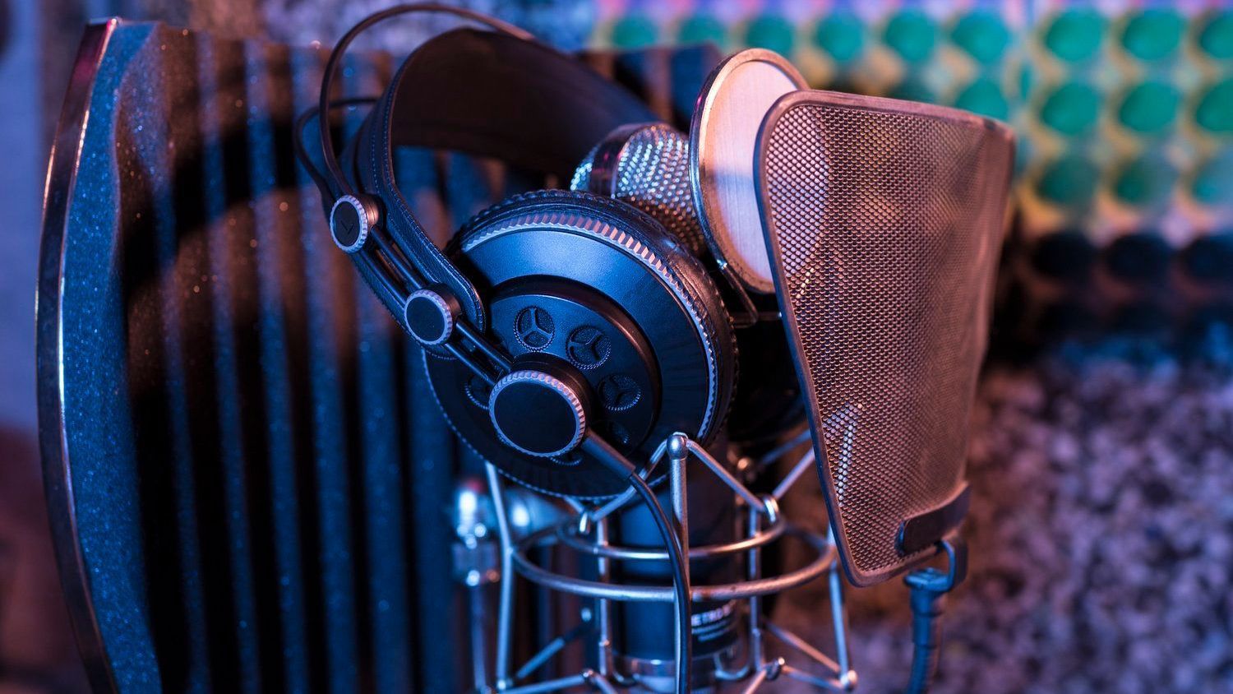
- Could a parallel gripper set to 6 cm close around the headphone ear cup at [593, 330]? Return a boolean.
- false
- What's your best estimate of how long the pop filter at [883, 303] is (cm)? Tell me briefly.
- Lengthwise, the pop filter at [883, 303] comes in at around 16.2 cm.
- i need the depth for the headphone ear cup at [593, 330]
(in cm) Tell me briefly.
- The camera is separated from the headphone ear cup at [593, 330] by 34.7 cm.
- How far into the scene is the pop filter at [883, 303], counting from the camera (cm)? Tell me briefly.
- The pop filter at [883, 303] has a depth from the camera of 36.2 cm.
